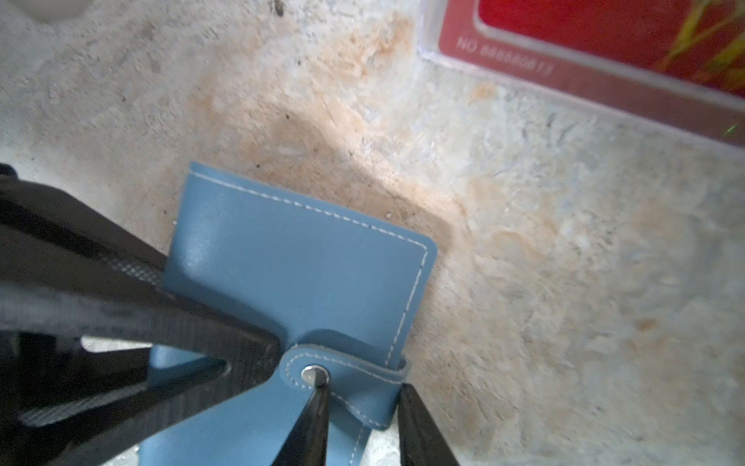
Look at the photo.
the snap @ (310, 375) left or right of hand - left
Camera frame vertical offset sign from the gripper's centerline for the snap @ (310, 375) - up
